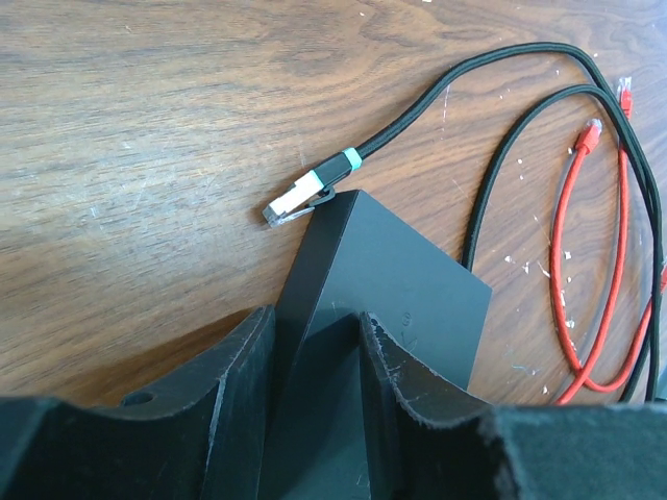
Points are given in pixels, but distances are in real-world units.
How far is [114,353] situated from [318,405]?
68mm

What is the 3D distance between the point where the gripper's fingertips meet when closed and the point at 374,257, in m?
0.032

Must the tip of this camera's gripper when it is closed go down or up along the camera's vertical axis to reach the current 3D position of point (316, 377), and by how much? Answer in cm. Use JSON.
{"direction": "down", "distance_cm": 1.8}

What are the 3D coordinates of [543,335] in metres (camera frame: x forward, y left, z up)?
(0.293, -0.148, -0.060)

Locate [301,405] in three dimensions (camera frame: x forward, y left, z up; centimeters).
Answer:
(13.6, 1.3, -5.1)

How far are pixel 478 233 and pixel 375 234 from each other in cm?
11.2

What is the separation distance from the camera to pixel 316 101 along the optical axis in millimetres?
170

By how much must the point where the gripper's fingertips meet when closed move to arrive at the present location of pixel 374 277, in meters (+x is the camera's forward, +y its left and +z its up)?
(0.007, -0.021, 0.015)

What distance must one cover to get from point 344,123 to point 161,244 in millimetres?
94

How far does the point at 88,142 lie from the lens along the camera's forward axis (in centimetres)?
11.9

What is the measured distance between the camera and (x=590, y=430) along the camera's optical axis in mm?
32

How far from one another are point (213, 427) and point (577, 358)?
34.3cm

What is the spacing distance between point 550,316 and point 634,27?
0.342 metres

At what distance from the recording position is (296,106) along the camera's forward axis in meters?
0.164

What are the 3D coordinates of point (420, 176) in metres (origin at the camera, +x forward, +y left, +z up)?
(0.210, -0.042, 0.040)

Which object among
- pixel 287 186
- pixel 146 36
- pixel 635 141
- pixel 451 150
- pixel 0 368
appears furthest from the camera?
pixel 635 141

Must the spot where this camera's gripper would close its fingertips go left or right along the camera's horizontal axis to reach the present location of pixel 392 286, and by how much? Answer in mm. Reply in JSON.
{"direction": "right", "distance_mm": 29}

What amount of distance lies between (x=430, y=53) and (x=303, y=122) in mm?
97

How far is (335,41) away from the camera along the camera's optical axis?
17.6 cm

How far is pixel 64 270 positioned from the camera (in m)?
0.115

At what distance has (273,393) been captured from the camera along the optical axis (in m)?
0.134

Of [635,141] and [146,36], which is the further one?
[635,141]

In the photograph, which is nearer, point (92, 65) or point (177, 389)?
point (177, 389)

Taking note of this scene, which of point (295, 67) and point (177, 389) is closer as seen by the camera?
point (177, 389)

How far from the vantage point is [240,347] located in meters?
0.105

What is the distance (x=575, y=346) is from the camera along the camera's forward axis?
1.076 feet

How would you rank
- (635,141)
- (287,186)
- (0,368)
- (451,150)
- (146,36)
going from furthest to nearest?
(635,141)
(451,150)
(287,186)
(146,36)
(0,368)
